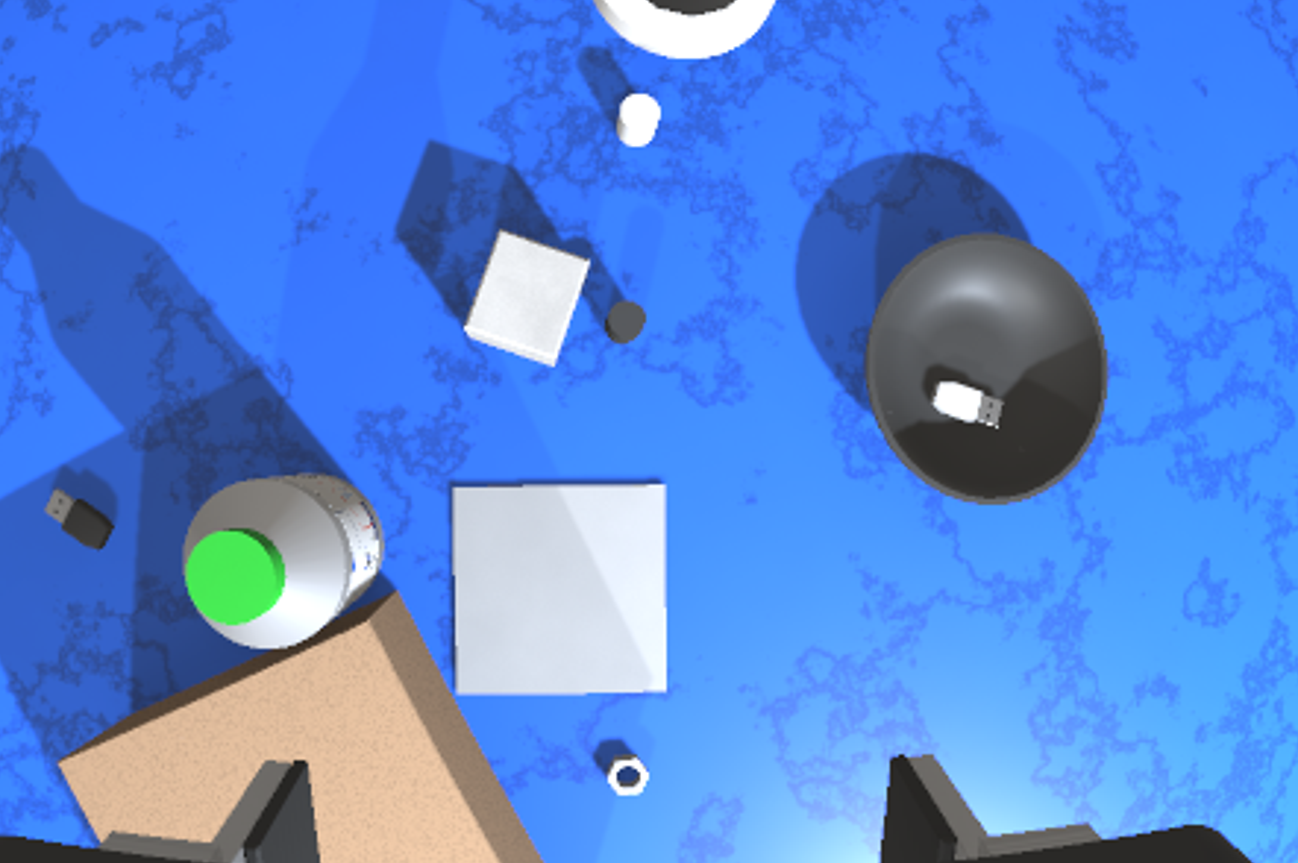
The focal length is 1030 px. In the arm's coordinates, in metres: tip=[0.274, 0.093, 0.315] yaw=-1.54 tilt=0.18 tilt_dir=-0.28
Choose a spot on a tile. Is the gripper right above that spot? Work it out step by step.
Tile: pixel (559, 588)
Going straight down, the gripper lands at: (559, 578)
Error right in the image ≈ 0.000 m
Error up in the image ≈ -0.005 m
Image right, in the arm's axes = (cos(yaw), sin(yaw)) = (cos(-1.54), sin(-1.54)) = (0.031, -1.000)
Image up, in the arm's axes = (-sin(yaw), cos(yaw)) = (1.000, 0.031)
Move = error right * image right + error up * image up = 0.000 * (0.031, -1.000) + (-0.005) * (1.000, 0.031) = (-0.005, 0.000) m
New position = tip + move = (0.274, 0.093) + (-0.005, 0.000) = (0.269, 0.093) m
Distance to move = sqrt((-0.005)^2 + 0.000^2) = 0.005 m
Lined up (within 0.02 m)? 0.005 < 0.02, so yes
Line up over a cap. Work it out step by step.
Cap: pixel (624, 321)
Going straight down, the gripper lands at: (559, 578)
Error right in the image ≈ 0.026 m
Error up in the image ≈ 0.106 m
Image right, in the arm's axes = (cos(yaw), sin(yaw)) = (cos(-1.54), sin(-1.54)) = (0.031, -1.000)
Image up, in the arm's axes = (-sin(yaw), cos(yaw)) = (1.000, 0.031)
Move = error right * image right + error up * image up = 0.026 * (0.031, -1.000) + 0.106 * (1.000, 0.031) = (0.107, -0.023) m
New position = tip + move = (0.274, 0.093) + (0.107, -0.023) = (0.381, 0.070) m
Distance to move = sqrt(0.107^2 + (-0.023)^2) = 0.109 m
Lined up to begin with (within 0.02 m)? 0.109 >= 0.02, so no
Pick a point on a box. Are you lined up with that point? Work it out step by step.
Box: pixel (356, 741)
Going straight down, the gripper lands at: (559, 578)
Error right in the image ≈ -0.076 m
Error up in the image ≈ -0.051 m
Image right, in the arm's axes = (cos(yaw), sin(yaw)) = (cos(-1.54), sin(-1.54)) = (0.031, -1.000)
Image up, in the arm's axes = (-sin(yaw), cos(yaw)) = (1.000, 0.031)
Move = error right * image right + error up * image up = -0.076 * (0.031, -1.000) + (-0.051) * (1.000, 0.031) = (-0.053, 0.074) m
New position = tip + move = (0.274, 0.093) + (-0.053, 0.074) = (0.221, 0.167) m
Distance to move = sqrt((-0.053)^2 + 0.074^2) = 0.091 m
Lined up (within 0.02 m)? 0.091 >= 0.02, so no
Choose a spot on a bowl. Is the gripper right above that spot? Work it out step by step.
Bowl: pixel (991, 347)
Going straight down, the gripper lands at: (559, 578)
Error right in the image ≈ 0.198 m
Error up in the image ≈ 0.098 m
Image right, in the arm's axes = (cos(yaw), sin(yaw)) = (cos(-1.54), sin(-1.54)) = (0.031, -1.000)
Image up, in the arm's axes = (-sin(yaw), cos(yaw)) = (1.000, 0.031)
Move = error right * image right + error up * image up = 0.198 * (0.031, -1.000) + 0.098 * (1.000, 0.031) = (0.104, -0.195) m
New position = tip + move = (0.274, 0.093) + (0.104, -0.195) = (0.378, -0.102) m
Distance to move = sqrt(0.104^2 + (-0.195)^2) = 0.221 m
Lined up (within 0.02 m)? 0.221 >= 0.02, so no
